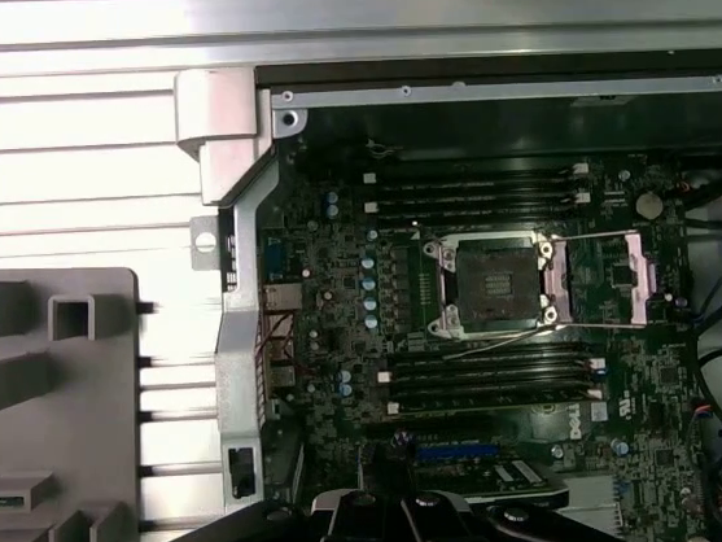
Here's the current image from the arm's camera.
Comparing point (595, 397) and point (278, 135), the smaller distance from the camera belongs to point (278, 135).
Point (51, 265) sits three hundred seventy-four millimetres from the camera.
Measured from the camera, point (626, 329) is three hundred seventy-two millimetres away.
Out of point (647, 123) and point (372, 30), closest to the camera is point (647, 123).
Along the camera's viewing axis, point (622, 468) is three hundred sixty-eight millimetres out.
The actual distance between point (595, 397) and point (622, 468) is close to sixty-four millimetres.
